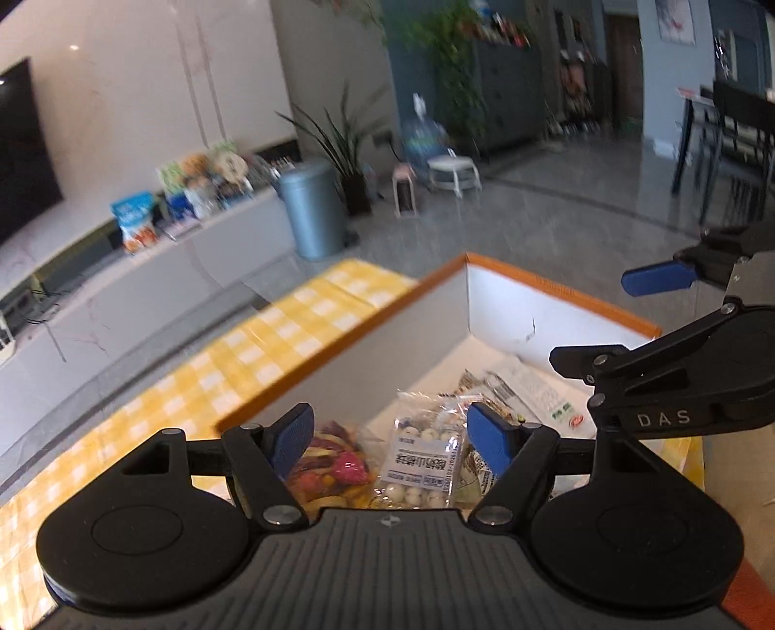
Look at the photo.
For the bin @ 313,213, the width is twenty-four centimetres.
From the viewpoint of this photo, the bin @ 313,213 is one hundred forty-two centimetres away.
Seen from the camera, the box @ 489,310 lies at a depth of thirty-eight centimetres.
